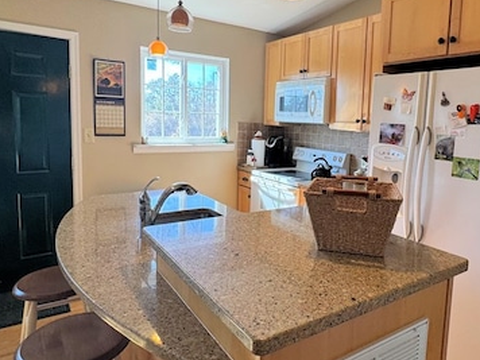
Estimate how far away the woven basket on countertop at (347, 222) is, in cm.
104.2
